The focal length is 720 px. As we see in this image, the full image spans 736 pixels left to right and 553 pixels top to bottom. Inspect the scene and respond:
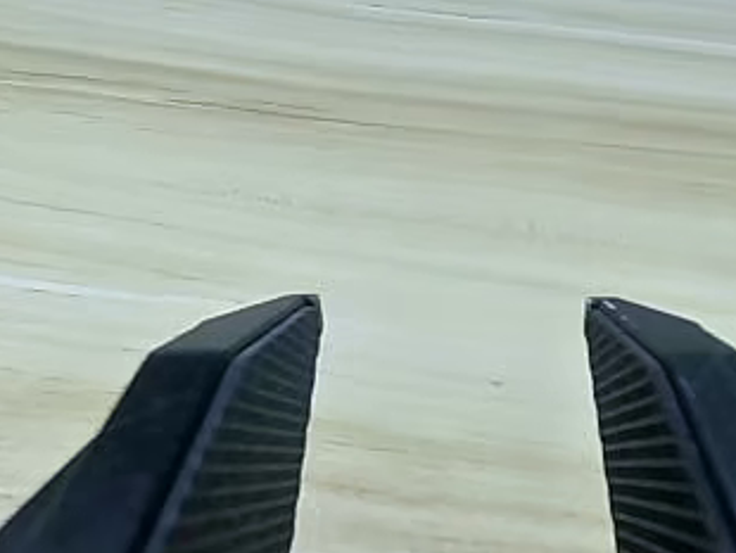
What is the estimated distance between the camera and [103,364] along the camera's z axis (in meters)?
0.146

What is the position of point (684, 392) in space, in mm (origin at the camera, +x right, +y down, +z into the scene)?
(30, 11, 64)

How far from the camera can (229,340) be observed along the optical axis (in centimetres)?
7.9

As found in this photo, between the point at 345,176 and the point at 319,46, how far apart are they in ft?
0.321

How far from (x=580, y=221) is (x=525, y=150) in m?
0.039

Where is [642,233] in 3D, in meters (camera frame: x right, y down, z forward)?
(0.070, -0.011, 0.176)

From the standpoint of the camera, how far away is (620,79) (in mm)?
256

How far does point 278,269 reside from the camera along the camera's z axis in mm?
168

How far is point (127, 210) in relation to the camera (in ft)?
0.618

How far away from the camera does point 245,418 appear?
74 millimetres

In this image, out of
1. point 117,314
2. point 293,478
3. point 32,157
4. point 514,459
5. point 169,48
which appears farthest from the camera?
point 169,48

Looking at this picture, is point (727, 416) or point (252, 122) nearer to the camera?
point (727, 416)

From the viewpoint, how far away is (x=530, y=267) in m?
0.166

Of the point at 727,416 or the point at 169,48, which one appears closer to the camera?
the point at 727,416

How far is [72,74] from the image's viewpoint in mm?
251

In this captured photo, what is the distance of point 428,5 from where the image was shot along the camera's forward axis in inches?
12.50

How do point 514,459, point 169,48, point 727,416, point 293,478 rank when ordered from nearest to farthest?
point 727,416 → point 293,478 → point 514,459 → point 169,48

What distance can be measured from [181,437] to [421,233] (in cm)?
11.8

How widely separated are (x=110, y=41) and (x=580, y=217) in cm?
18.6

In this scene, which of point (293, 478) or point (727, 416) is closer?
point (727, 416)

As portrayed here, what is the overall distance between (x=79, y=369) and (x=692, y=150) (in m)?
0.177

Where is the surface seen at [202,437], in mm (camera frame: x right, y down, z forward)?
(-14, 14, 66)

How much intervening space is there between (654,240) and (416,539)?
10.3 centimetres
